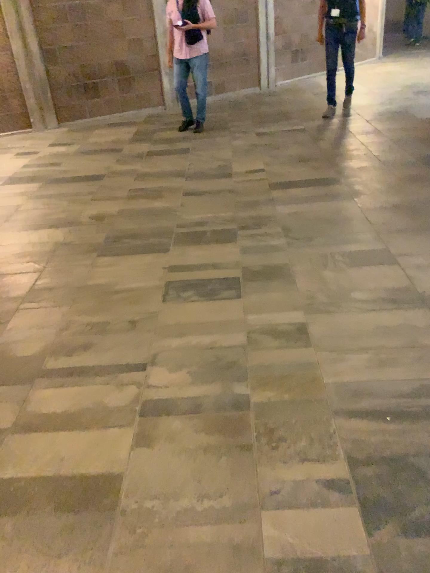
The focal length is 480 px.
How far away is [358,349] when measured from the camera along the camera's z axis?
2137mm

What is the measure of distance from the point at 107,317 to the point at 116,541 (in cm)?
127

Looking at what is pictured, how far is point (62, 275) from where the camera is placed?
9.86 ft

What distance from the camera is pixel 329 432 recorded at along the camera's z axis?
1.75 meters

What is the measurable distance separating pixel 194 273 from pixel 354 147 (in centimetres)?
288

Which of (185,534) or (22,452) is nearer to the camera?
(185,534)

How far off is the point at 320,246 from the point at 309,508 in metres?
1.86

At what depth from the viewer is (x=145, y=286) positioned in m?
2.80

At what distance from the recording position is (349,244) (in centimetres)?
305

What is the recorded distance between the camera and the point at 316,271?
2783mm

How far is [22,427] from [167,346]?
0.71m

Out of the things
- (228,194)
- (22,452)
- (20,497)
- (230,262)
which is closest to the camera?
(20,497)

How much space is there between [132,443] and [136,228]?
2.06 metres

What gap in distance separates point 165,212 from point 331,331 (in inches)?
76.6

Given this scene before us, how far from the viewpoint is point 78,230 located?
3.61m

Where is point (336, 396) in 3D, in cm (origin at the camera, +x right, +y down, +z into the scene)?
(49, 46, 190)

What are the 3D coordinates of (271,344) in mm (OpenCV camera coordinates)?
(266, 301, 2227)

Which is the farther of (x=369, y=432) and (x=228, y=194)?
(x=228, y=194)

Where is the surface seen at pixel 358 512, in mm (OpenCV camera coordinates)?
(443, 713, 1465)

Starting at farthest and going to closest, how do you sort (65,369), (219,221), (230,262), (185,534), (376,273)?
(219,221)
(230,262)
(376,273)
(65,369)
(185,534)

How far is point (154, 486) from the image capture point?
1609 millimetres

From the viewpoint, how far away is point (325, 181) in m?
4.12

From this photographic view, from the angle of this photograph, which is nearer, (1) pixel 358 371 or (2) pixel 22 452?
(2) pixel 22 452
